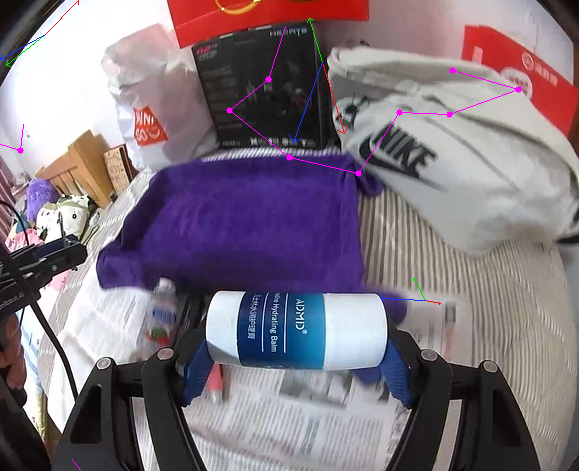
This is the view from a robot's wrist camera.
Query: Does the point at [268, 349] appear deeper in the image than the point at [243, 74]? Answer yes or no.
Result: No
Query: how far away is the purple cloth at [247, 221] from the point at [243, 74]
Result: About 0.243 meters
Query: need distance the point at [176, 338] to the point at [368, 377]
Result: About 0.183 meters
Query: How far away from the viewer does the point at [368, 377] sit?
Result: About 0.138 meters
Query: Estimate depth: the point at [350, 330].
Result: About 0.080 meters
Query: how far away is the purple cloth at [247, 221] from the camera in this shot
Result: About 0.289 meters
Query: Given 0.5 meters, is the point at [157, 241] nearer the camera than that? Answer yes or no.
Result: Yes
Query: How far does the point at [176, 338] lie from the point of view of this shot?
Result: About 0.197 meters
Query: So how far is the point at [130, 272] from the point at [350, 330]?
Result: About 0.273 meters
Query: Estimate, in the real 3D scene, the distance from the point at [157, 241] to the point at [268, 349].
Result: About 0.282 meters
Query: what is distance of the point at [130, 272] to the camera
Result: About 0.236 meters
